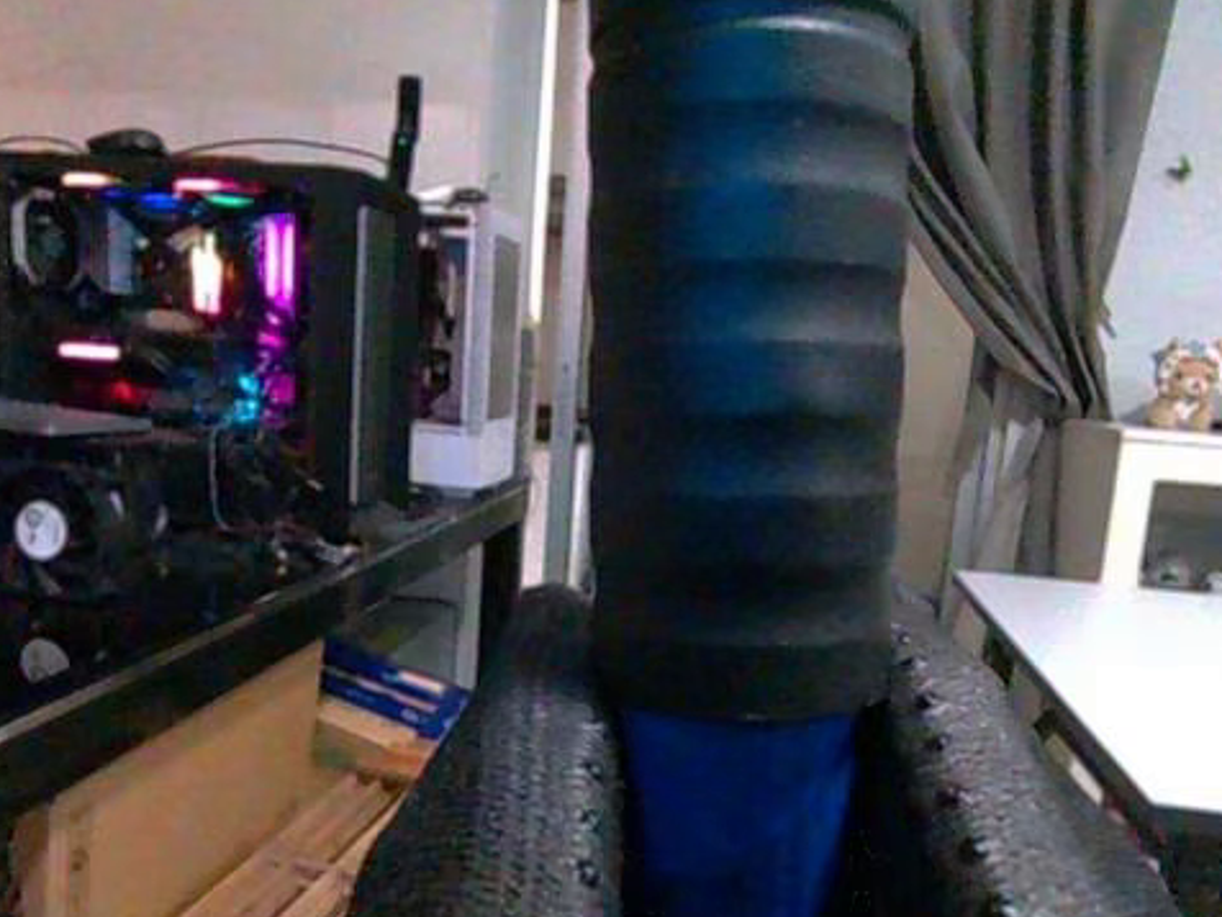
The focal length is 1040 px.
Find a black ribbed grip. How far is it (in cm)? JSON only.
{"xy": [750, 78], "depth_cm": 6.3}
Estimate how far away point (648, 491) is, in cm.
6.8
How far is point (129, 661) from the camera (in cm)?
78.6
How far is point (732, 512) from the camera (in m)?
0.066
